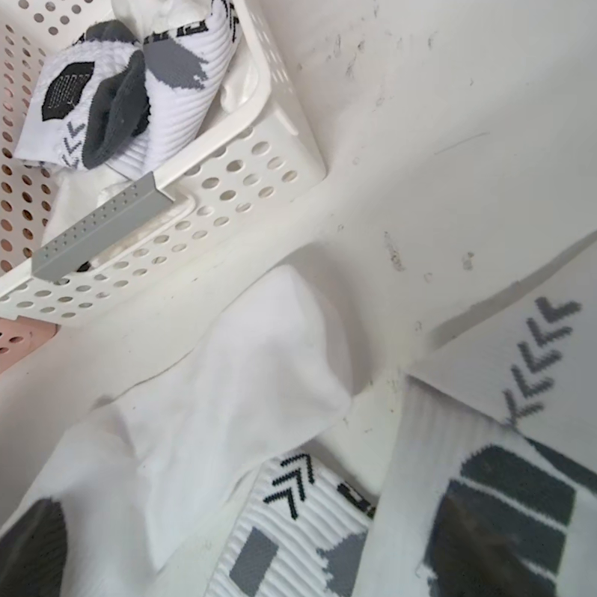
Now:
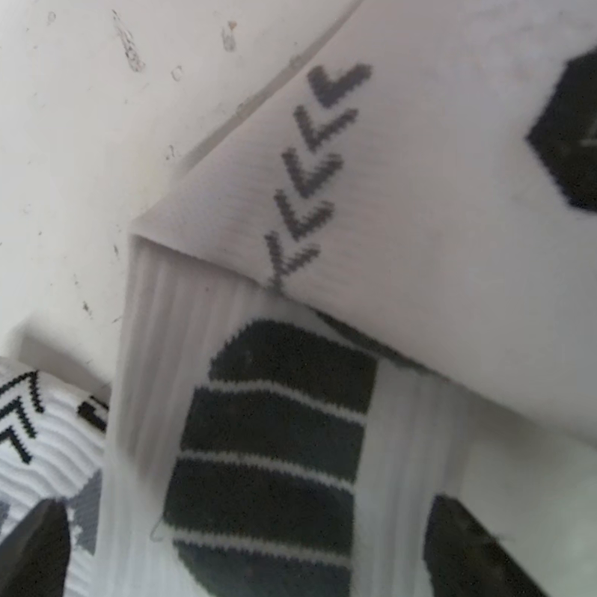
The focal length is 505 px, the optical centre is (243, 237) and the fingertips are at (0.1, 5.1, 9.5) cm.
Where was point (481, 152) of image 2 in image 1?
out of view
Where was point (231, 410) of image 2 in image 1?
[473, 500]
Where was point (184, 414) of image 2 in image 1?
[441, 496]
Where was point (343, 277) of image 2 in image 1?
[560, 426]
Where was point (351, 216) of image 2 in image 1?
[566, 390]
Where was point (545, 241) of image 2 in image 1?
out of view
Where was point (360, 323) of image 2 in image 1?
[574, 457]
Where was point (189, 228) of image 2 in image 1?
[449, 378]
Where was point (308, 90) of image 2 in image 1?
[536, 310]
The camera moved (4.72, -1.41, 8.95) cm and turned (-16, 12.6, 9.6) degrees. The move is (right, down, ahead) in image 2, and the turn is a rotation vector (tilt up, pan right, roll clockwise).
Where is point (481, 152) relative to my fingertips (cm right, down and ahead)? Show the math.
Same point in image 1: out of view, so can't triangulate
Depth ≈ 8.8 cm
Right of the camera = (x - centre x) × depth / focal length = (481 - 243) × 8.8 / 505 = 4.1 cm
Down from the camera = (y - centre y) × depth / focal length = (152 - 237) × 8.8 / 505 = -1.5 cm
Offset = (right, down, depth) - fingertips = (4.1, -1.5, 8.8) - (0.1, 5.1, 9.5) = (4.0, -6.6, -0.7) cm
Would closing now pinch that exact spot? no
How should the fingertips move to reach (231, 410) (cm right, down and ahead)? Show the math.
Same point in image 1: (473, 500)
Lens distortion: small
Without the rotation = (473, 500) rotated by (16, -12.6, -9.6) degrees = (359, 302)
Disparity in x = 359 - 231 = 128 px
Pixels from centre = 359 - 243 = 116 px
Depth = (focal length × move right - pixels from centre × move ahead) / disparity = (505 × 4.72 - 116 × 8.95) / 128 = (2383.6 - 1038.2) / 128 = 1345.4 / 128 = 10.5 cm
Right of the camera ≈ -0.2 cm
Down from the camera ≈ 3.4 cm
Offset = (right, down, depth) - fingertips = (-0.2, 3.4, 10.5) - (0.1, 5.1, 9.5) = (-0.3, -1.7, 1.0) cm
Would closing now pinch that exact spot? no
